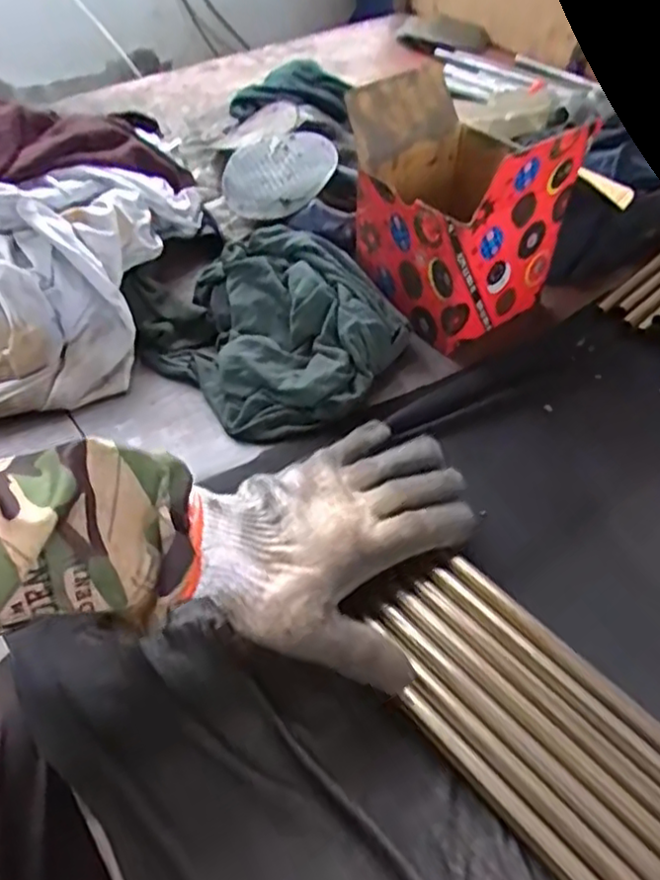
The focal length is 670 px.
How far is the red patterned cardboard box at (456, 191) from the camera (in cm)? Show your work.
Opposite edges: (437, 65), (439, 351)
Physical span: about 24.9 cm
Span in the image = sqrt((439 - 437)^2 + (351 - 65)^2) = 286 px
Depth = focal length * physical span / span in the image = 670 * 24.9 / 286 = 58.3 cm
